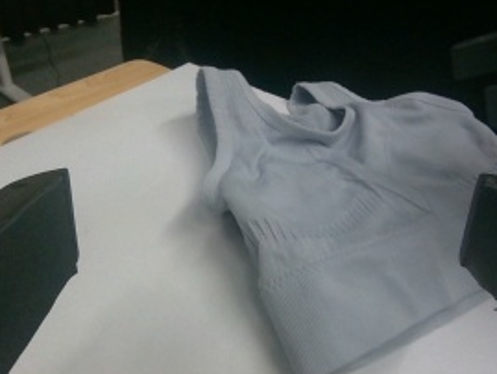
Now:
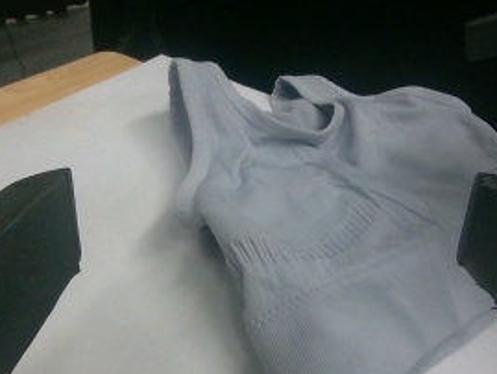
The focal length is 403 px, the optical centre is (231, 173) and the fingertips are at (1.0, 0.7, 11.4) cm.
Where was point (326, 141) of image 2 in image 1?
[337, 141]
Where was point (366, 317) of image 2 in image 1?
[363, 287]
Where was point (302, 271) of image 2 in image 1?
[308, 247]
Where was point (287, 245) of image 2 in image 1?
[297, 226]
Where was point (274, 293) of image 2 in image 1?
[284, 264]
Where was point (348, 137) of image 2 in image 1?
[357, 138]
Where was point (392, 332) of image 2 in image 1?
[386, 301]
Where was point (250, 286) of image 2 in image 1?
[264, 258]
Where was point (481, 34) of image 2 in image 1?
[465, 56]
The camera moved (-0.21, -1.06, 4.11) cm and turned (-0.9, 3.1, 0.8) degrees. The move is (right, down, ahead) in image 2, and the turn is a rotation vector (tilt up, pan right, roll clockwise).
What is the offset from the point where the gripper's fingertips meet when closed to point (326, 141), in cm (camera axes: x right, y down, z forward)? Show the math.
Same point in image 1: (337, 141)
Lens distortion: small
With the camera's turn undone = (337, 141) rotated by (0.9, -3.1, -0.8) degrees = (314, 134)
Parallax in x = 314 − 326 = -12 px
Pixels from centre = 314 − 231 = 83 px
Depth = (focal length × move right − pixels from centre × move ahead) ÷ parallax = (403 × (-0.21) − 83 × 4.11) ÷ (-12) = (-84.63 − 341.13) ÷ (-12) = -425.76 ÷ (-12) = 35.5 cm
Right of the camera = (x − centre x) × depth ÷ focal length = (326 − 231) × 35.5 ÷ 403 = 8.4 cm
Down from the camera = (y − centre y) × depth ÷ focal length = (141 − 173) × 35.5 ÷ 403 = -2.8 cm
From the fingertips = (right, down, depth) − fingertips = (8.4, -2.8, 35.5) − (1.0, 0.7, 11.4) = (7.4, -3.5, 24.1) cm
Between the fingers? no
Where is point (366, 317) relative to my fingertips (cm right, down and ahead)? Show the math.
Same point in image 1: (363, 287)
Lens distortion: small
With the camera's turn undone = (363, 287) rotated by (0.9, -3.1, -0.8) degrees = (340, 277)
Parallax in y = 277 − 317 = -40 px
Pixels from centre = 277 − 173 = 104 px
Depth = (focal length × move down − pixels from centre × move ahead) ÷ parallax = (403 × (-1.06) − 104 × 4.11) ÷ (-40) = (-427.18 − 427.44) ÷ (-40) = -854.62 ÷ (-40) = 21.4 cm
Right of the camera = (x − centre x) × depth ÷ focal length = (366 − 231) × 21.4 ÷ 403 = 7.2 cm
Down from the camera = (y − centre y) × depth ÷ focal length = (317 − 173) × 21.4 ÷ 403 = 7.6 cm
From the fingertips = (right, down, depth) − fingertips = (7.2, 7.6, 21.4) − (1.0, 0.7, 11.4) = (6.2, 6.9, 10.0) cm
Between the fingers? no
